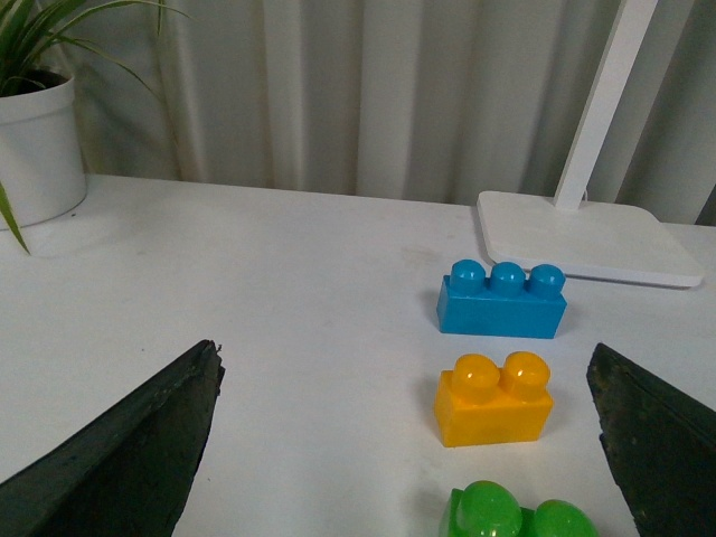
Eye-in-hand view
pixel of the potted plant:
column 39, row 124
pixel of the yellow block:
column 495, row 398
